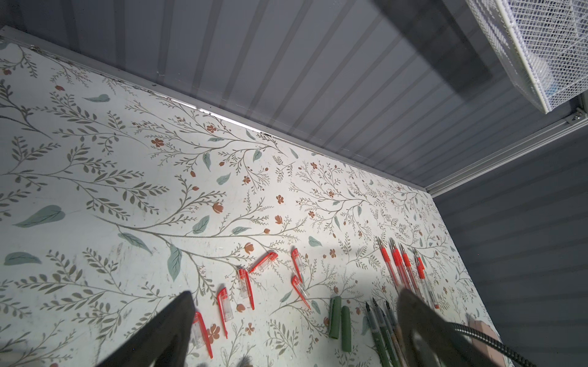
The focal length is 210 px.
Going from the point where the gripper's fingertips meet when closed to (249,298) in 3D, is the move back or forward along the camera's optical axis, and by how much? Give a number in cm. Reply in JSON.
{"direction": "forward", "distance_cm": 18.3}

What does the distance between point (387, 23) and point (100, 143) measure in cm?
46.1

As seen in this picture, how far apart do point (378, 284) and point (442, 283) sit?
28.4 cm

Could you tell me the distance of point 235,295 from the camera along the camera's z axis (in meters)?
0.27

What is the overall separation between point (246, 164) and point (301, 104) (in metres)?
0.18

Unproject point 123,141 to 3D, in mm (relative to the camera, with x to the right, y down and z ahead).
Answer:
(-233, -54, 281)

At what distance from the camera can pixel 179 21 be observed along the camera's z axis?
0.31 m

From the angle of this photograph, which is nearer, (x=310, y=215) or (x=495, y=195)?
(x=310, y=215)

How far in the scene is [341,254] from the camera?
1.351 feet

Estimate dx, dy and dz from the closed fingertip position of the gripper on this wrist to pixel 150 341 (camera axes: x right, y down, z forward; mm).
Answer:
(-47, -2, -28)

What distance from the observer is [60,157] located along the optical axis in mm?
236

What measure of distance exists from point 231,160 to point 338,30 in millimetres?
275

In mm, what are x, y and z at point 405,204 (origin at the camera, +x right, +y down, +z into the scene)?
(358, 64, 664)

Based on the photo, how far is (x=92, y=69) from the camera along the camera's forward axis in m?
0.30

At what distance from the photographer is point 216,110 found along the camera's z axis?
0.41 m

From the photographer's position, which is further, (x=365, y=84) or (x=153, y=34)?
(x=365, y=84)

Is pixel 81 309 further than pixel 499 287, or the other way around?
pixel 499 287

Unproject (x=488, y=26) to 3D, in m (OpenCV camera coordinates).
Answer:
(0.290, -0.219, 0.306)

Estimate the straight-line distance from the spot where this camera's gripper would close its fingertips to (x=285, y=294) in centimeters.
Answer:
24.0

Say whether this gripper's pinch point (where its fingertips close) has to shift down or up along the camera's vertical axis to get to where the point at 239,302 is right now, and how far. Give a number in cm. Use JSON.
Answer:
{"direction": "down", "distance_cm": 9.6}

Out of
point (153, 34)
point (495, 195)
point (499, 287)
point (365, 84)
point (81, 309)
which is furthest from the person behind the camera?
point (495, 195)

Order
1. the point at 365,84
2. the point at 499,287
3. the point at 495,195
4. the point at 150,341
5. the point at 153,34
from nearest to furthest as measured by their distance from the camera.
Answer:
the point at 150,341 < the point at 153,34 < the point at 365,84 < the point at 499,287 < the point at 495,195

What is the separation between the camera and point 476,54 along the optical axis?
40.9 cm

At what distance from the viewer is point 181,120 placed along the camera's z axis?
1.140 ft

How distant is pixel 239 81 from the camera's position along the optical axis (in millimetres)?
399

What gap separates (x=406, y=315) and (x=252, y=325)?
0.783 ft

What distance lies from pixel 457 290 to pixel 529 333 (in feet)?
0.79
